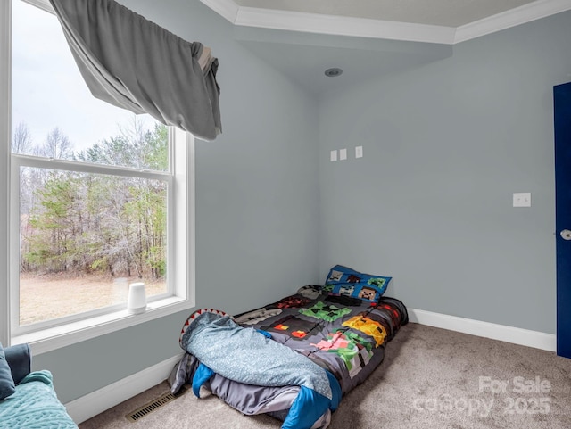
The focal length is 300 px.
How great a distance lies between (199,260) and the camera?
212cm

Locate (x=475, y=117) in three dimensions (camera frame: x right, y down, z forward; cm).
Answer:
(163, -83, 257)

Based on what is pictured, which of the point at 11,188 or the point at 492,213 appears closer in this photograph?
the point at 11,188

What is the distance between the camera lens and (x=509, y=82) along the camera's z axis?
243 cm

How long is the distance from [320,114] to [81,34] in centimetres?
249

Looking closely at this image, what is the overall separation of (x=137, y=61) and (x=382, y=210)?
95.0 inches

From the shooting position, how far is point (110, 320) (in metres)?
1.66

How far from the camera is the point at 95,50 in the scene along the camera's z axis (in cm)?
147

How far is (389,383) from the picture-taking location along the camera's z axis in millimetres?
1844

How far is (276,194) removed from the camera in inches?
112

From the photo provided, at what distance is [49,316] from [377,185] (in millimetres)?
2769

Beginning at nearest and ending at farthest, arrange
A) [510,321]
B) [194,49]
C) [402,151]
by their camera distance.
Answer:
[194,49] < [510,321] < [402,151]

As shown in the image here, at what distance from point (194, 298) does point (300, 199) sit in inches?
60.3

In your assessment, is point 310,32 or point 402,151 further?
point 402,151

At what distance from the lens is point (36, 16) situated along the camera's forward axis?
149 centimetres

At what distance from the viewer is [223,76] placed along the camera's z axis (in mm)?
2332

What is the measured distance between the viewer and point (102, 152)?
5.71ft

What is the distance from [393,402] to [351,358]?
299mm

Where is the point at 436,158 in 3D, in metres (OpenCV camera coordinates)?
(1.39, -0.51, 2.76)

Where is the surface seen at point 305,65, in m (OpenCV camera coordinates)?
(0.19, -1.40, 2.82)

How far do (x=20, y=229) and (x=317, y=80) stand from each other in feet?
8.99

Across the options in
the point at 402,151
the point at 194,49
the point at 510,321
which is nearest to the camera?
the point at 194,49

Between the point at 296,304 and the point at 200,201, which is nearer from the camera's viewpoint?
the point at 200,201
